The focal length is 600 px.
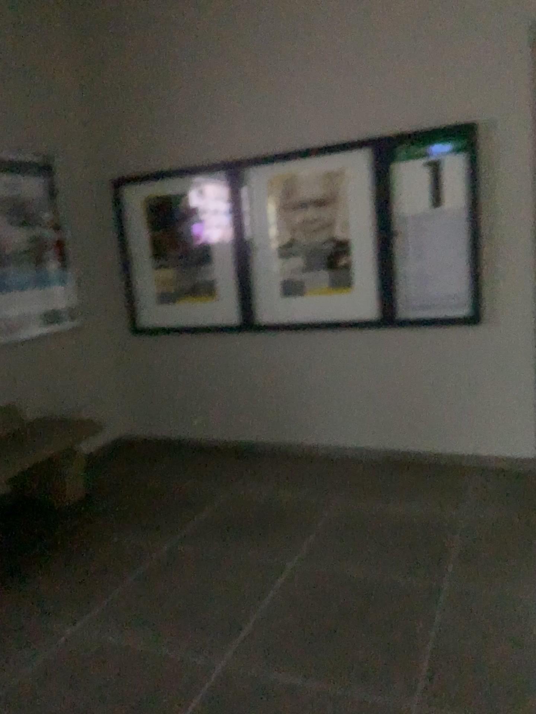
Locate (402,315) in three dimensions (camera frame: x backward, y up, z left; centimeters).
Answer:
(-373, 21, -84)

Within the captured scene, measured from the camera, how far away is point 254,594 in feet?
8.30

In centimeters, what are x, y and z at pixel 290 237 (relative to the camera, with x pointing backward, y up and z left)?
(-391, 73, -15)

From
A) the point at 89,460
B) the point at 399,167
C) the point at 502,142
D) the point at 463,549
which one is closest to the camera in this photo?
the point at 463,549

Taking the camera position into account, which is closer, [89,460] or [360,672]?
[360,672]

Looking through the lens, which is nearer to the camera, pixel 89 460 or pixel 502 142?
pixel 502 142

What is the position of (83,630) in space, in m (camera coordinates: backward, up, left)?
(-2.39, -1.12, 0.73)

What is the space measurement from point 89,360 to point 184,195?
1412 mm

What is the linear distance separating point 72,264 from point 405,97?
248cm

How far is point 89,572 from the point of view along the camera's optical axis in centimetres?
283

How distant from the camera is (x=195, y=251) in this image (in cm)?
418

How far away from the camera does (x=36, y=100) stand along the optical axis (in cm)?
402

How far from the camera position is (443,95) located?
3373 mm

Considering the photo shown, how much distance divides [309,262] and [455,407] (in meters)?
1.28

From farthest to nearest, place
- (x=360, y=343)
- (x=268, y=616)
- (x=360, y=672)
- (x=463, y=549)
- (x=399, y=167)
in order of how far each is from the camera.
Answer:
(x=360, y=343), (x=399, y=167), (x=463, y=549), (x=268, y=616), (x=360, y=672)

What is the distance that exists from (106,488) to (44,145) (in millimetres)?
2320

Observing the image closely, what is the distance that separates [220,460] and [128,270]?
5.05 feet

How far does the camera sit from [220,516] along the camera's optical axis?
10.8 ft

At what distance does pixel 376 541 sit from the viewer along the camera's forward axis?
2.89 meters

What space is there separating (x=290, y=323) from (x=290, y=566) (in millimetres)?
1733

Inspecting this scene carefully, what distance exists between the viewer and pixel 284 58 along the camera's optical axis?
372 centimetres

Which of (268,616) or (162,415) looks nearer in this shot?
(268,616)

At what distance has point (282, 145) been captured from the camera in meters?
3.80
